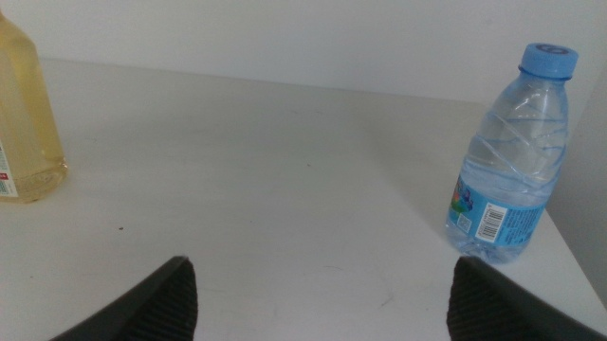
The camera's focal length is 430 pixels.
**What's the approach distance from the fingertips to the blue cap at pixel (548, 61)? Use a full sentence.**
Ignoring sideways offset, the blue cap at pixel (548, 61) is ahead of the fingertips along the gripper's pointing direction by 17cm.

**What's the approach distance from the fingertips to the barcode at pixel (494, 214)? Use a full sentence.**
Ignoring sideways offset, the barcode at pixel (494, 214) is ahead of the fingertips along the gripper's pointing direction by 18cm.

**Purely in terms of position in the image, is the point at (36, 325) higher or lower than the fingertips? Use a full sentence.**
The point at (36, 325) is lower in the image.

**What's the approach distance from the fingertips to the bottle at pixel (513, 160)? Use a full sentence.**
Ignoring sideways offset, the bottle at pixel (513, 160) is ahead of the fingertips along the gripper's pointing direction by 18cm.

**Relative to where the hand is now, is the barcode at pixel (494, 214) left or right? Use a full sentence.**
The barcode at pixel (494, 214) is positioned to the gripper's right.

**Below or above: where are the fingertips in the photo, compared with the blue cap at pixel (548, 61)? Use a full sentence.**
In the photo, the fingertips are below the blue cap at pixel (548, 61).

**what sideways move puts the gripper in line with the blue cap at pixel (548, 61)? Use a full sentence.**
Laterally, the blue cap at pixel (548, 61) lies away from the gripper tips by 14cm right.

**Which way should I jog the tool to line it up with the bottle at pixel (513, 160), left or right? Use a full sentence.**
Measured against the claw, the bottle at pixel (513, 160) lies right.

